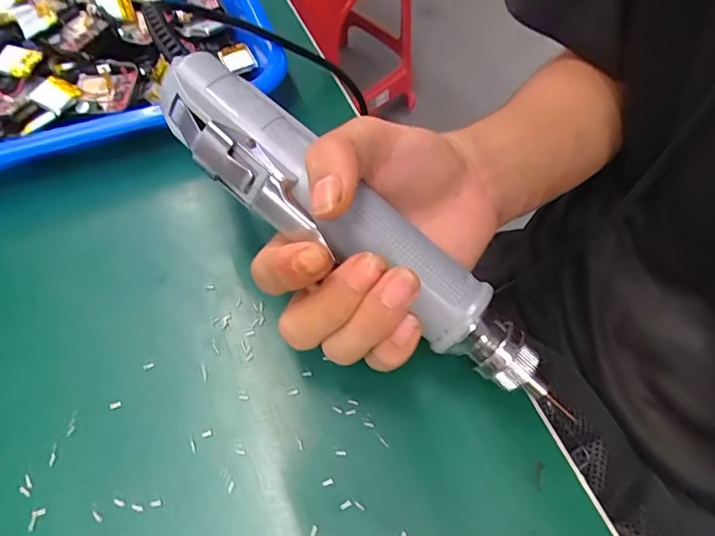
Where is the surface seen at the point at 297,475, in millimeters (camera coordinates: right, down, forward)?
(-25, 86, 212)

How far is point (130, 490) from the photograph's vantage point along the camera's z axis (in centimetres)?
20.7

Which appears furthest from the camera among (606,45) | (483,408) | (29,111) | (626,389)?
(626,389)

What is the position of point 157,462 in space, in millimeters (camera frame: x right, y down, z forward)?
(-83, 81, 212)

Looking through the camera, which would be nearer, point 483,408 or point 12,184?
point 483,408

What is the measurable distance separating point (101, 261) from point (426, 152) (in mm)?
173

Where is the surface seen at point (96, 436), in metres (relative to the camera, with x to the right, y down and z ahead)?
(-0.111, 0.072, 0.217)

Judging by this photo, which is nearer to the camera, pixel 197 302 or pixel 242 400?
pixel 242 400

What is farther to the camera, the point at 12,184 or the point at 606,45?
the point at 606,45

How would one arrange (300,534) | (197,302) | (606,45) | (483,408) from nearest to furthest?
(300,534) < (483,408) < (197,302) < (606,45)

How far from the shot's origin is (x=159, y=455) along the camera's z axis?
0.214 m

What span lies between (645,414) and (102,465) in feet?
1.160

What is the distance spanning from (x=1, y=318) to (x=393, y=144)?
204 millimetres

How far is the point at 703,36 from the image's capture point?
0.267 m

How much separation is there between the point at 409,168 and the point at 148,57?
199 millimetres

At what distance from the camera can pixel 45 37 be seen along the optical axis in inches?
12.21

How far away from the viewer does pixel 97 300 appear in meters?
0.252

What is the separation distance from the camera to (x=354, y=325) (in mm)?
182

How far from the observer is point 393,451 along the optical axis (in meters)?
0.217

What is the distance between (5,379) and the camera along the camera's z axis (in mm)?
231

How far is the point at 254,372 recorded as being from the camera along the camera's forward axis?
23.3 cm

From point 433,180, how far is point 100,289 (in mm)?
172

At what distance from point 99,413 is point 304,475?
0.308ft
